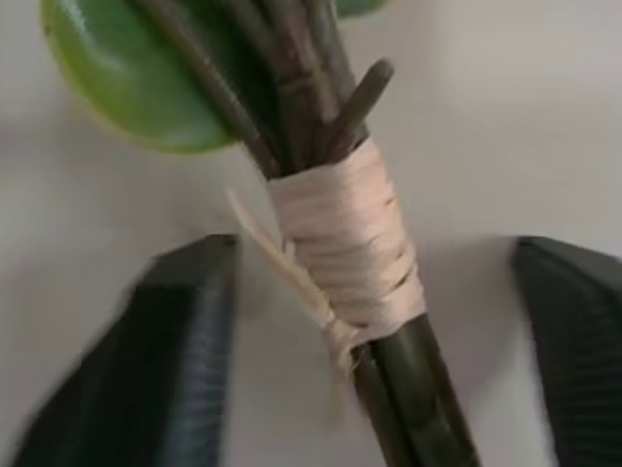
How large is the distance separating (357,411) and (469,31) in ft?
0.18

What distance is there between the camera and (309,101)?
0.290 feet

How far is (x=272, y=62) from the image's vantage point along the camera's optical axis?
0.290 feet

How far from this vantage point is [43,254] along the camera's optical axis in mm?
107

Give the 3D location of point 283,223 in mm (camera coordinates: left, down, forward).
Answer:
(3, -1, 94)

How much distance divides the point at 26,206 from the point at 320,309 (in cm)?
4.4

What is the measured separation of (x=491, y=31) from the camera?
10.3 cm

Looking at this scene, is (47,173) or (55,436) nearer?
(55,436)

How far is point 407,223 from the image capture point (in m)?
0.11

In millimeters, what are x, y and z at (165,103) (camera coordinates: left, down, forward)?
(18, -16, 92)

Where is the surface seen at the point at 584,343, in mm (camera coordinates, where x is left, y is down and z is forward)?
(-31, 12, 85)

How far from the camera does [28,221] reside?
10.7cm

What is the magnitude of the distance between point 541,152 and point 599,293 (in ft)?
0.09

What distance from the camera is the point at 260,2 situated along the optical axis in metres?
0.09

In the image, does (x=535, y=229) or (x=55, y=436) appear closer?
(x=55, y=436)

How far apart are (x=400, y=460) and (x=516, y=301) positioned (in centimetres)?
2.7

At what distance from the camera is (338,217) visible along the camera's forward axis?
0.292 feet

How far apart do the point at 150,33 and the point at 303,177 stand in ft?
0.08

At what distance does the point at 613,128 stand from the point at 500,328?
3.1 centimetres

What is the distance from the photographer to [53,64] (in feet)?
0.35
